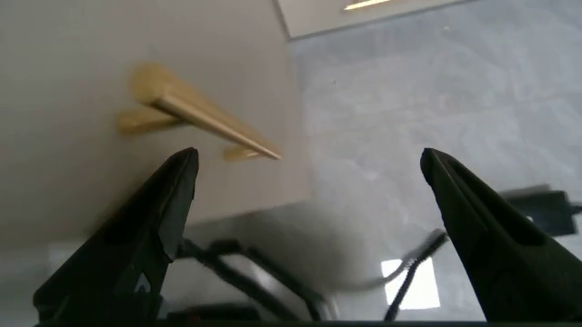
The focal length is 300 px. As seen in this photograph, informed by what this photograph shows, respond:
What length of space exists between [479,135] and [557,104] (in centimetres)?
18.5

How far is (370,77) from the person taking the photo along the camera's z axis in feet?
2.585

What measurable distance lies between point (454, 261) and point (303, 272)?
364mm

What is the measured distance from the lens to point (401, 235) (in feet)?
2.407

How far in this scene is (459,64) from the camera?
752 millimetres

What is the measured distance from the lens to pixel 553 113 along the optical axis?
69.8 cm

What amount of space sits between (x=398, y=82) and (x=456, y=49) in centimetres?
16.5

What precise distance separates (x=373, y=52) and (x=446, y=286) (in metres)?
0.613

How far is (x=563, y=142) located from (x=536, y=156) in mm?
65

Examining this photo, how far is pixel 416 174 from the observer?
752 mm

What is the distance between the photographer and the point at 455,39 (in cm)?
76.1

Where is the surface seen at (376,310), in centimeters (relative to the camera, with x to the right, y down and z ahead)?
(21.2, 36.1, 72.6)

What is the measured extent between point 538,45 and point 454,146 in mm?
319

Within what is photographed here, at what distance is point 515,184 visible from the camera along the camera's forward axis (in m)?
0.694

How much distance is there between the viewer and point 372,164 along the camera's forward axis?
0.764 m

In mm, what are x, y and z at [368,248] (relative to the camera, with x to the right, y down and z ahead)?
(198, 215, 745)

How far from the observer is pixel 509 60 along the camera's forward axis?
0.732 m

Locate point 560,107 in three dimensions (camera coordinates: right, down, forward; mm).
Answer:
(638, -130, 697)
